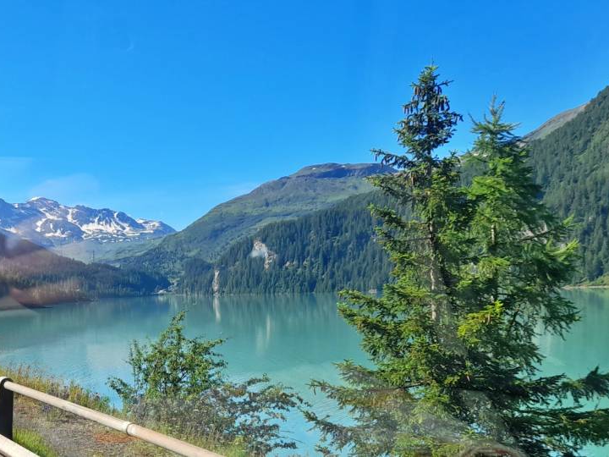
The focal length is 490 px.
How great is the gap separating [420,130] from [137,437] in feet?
32.2

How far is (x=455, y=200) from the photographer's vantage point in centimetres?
1076

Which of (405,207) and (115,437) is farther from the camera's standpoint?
(405,207)

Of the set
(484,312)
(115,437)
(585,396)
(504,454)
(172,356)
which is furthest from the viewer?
(172,356)

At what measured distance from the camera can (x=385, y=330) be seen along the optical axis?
10596 mm

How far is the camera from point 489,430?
9209 millimetres

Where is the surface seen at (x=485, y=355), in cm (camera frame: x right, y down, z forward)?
(354, 250, 978)

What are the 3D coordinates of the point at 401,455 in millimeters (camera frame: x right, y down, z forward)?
(1732, 4072, 8884)

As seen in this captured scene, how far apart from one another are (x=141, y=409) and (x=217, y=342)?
394 centimetres

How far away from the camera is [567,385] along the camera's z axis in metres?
9.93

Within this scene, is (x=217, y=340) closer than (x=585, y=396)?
No

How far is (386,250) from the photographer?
36.8ft

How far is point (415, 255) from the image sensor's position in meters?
10.6

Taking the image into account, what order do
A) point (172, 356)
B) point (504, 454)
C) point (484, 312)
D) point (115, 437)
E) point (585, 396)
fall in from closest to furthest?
point (504, 454) < point (115, 437) < point (484, 312) < point (585, 396) < point (172, 356)

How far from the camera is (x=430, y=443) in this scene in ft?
28.2

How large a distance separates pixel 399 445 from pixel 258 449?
16.5 ft

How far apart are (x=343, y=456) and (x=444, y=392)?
1192cm

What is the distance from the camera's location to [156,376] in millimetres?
14769

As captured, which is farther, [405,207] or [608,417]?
[405,207]

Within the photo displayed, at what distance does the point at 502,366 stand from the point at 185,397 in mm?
8371

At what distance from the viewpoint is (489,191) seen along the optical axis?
10546 millimetres

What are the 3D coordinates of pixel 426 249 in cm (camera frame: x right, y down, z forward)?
(267, 46, 1088)

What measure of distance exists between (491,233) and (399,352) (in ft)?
10.6
